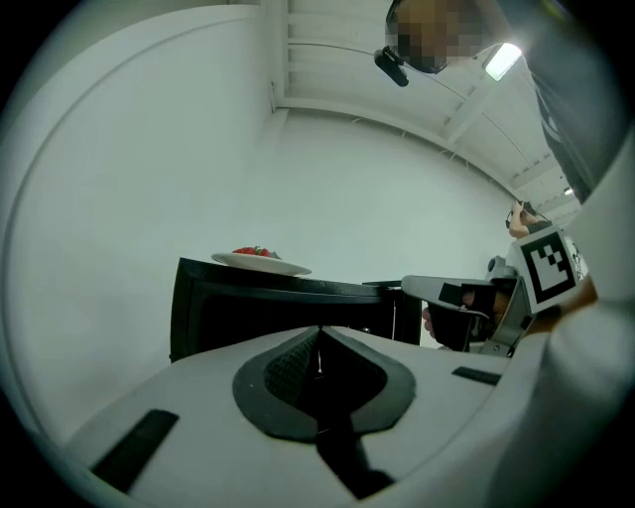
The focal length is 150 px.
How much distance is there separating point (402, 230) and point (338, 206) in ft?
1.78

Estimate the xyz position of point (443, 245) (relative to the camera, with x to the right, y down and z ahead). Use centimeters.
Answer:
(111.3, -6.7, 112.1)

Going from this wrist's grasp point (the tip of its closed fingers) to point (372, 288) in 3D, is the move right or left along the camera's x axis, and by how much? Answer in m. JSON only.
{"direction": "right", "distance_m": 0.096}

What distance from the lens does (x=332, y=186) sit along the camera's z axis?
43.20 inches

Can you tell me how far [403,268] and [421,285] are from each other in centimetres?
101.7

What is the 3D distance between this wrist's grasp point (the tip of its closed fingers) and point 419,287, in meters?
0.12

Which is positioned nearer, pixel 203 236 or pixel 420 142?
pixel 203 236

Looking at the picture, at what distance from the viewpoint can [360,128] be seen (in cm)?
128.0

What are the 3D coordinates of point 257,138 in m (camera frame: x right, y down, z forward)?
(-0.517, -0.963, 1.022)

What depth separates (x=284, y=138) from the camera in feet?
3.77

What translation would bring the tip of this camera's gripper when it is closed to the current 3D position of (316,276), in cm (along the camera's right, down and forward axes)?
(-2.8, 9.7, 84.4)

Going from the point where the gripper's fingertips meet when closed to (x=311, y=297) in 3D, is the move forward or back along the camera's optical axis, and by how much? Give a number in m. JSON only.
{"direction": "forward", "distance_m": 0.102}

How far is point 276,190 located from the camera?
103.8 centimetres

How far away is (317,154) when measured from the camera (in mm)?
1146

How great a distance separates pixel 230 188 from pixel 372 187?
1052mm

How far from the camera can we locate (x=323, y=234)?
1.01 m

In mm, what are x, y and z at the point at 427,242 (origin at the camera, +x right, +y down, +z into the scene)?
(911, -88, 1103)

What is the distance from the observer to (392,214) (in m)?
1.11

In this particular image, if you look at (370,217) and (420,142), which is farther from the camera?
(420,142)

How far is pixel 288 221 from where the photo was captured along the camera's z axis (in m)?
1.00

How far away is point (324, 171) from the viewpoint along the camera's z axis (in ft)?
3.67

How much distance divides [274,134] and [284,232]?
3.106 ft

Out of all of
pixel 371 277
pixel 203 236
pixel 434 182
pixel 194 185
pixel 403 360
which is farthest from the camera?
pixel 434 182

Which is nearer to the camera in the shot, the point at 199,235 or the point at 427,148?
the point at 199,235

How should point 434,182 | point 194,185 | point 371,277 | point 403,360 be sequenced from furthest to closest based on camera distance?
1. point 434,182
2. point 371,277
3. point 194,185
4. point 403,360

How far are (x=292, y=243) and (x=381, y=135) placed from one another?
1.50m

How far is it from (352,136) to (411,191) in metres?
0.78
